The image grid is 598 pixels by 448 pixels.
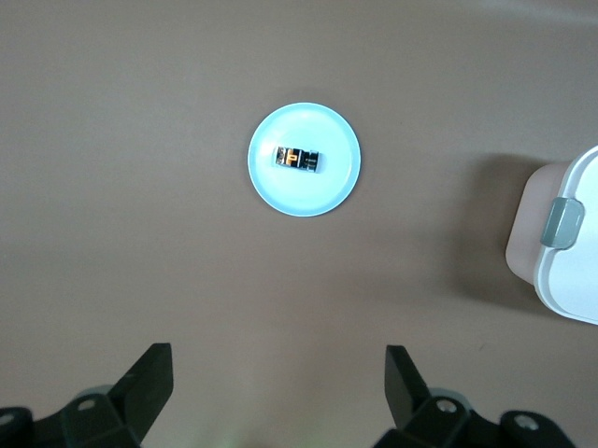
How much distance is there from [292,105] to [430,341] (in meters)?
0.475

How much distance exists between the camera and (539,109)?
0.585 metres

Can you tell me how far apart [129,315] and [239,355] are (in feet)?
0.706

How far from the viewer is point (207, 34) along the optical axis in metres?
0.590

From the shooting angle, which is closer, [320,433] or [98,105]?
[98,105]

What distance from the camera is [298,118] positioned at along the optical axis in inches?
23.34

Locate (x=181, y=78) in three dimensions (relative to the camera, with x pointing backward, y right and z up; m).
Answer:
(-0.602, -0.201, 0.250)

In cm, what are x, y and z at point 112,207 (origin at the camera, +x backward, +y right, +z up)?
(-63.6, -33.4, 3.6)

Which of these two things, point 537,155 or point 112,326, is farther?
point 112,326

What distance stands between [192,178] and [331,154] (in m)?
0.242

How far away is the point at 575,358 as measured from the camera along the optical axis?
0.641 m

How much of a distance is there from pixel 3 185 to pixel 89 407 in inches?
28.45

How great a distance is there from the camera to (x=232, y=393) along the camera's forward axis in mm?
676

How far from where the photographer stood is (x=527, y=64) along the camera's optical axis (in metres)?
0.577

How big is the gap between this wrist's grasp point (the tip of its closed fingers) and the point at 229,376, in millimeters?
564

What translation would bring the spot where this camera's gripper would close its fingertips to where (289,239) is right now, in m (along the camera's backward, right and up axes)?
(-0.467, -0.012, 0.042)

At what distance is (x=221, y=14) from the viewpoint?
58.5 centimetres

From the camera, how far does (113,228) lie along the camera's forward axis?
0.641 m

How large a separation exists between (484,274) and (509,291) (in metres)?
0.055

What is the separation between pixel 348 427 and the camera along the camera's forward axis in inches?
26.61

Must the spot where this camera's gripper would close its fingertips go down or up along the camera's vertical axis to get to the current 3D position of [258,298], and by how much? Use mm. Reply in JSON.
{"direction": "down", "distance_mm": 63}

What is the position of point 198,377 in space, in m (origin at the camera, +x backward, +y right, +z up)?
(-0.674, -0.193, -0.280)

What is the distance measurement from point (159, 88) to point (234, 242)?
28.9 cm

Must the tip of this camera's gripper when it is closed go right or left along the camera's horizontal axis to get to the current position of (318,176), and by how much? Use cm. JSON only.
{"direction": "right", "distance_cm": 3.7}

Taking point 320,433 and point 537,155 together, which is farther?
point 320,433
